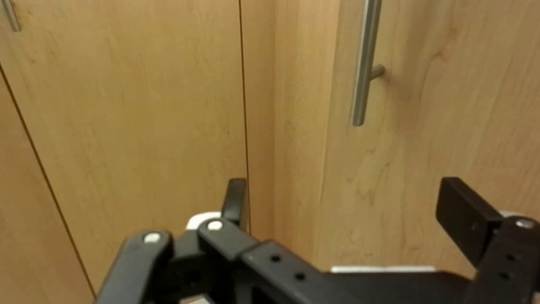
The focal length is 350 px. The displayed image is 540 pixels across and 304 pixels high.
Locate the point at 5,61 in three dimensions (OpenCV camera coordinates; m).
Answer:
(-0.431, -0.147, 0.588)

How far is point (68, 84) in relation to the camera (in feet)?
2.09

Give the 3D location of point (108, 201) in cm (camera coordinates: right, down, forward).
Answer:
(-34.9, 10.8, 77.2)

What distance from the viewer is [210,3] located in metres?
0.67

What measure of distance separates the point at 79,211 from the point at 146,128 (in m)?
0.23

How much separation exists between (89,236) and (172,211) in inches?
7.20

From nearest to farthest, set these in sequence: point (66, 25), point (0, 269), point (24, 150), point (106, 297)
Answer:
point (106, 297) < point (66, 25) < point (24, 150) < point (0, 269)

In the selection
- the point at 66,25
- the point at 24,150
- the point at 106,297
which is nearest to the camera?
the point at 106,297

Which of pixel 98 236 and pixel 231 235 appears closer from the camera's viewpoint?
pixel 231 235

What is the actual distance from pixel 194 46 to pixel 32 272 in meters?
0.60

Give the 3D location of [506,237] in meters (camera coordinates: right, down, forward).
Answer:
(0.070, 0.026, 0.103)

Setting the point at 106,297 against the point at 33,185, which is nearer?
the point at 106,297

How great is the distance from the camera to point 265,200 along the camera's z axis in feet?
3.13

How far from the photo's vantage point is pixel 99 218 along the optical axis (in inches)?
30.79

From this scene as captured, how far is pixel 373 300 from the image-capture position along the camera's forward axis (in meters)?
0.08

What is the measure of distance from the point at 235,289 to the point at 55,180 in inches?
29.00

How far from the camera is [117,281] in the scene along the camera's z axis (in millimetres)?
89

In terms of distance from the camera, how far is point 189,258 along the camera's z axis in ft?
0.36

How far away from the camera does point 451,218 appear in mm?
148

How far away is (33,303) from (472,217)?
3.188 ft

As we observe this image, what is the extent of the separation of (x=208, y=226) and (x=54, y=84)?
0.64 meters

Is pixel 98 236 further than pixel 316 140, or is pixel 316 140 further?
pixel 98 236

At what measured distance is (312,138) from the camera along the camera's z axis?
0.69 m
